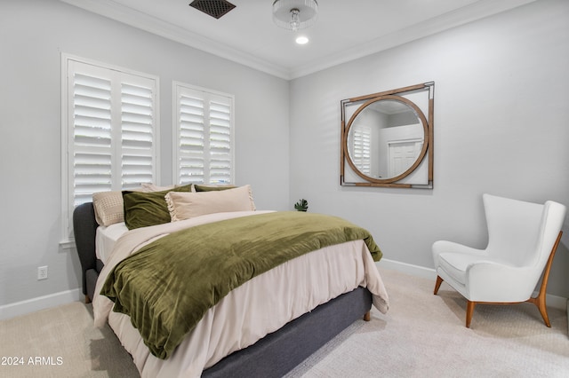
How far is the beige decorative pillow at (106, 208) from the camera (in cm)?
254.7
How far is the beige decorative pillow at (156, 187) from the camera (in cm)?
282.0
